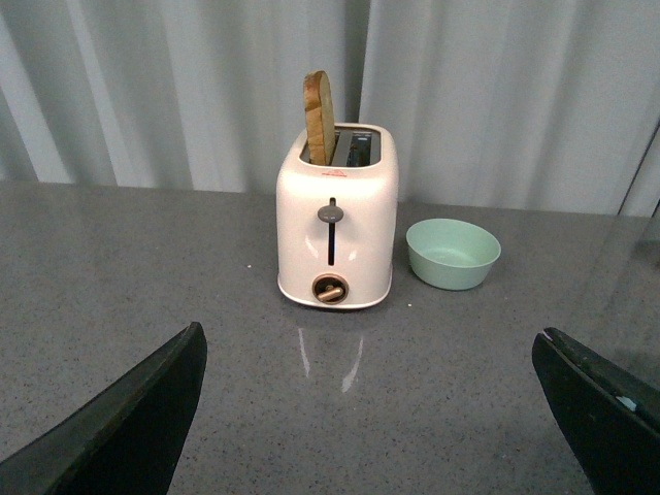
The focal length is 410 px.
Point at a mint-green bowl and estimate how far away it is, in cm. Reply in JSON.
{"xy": [455, 253], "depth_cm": 58.1}
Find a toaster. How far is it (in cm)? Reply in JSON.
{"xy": [335, 206], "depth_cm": 39.2}
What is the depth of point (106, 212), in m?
0.69
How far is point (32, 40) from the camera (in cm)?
64.2
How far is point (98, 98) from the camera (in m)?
0.66
